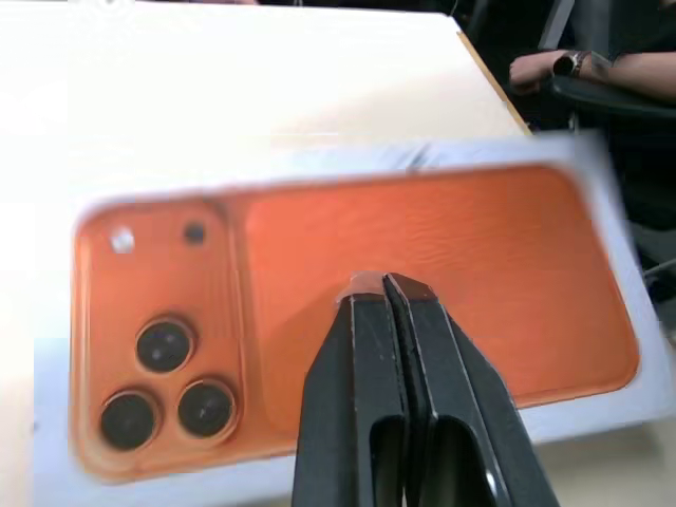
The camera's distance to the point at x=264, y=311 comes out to 11.0 centimeters.
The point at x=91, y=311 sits 11.1 centimeters from the camera.
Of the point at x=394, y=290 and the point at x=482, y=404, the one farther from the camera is the point at x=394, y=290.
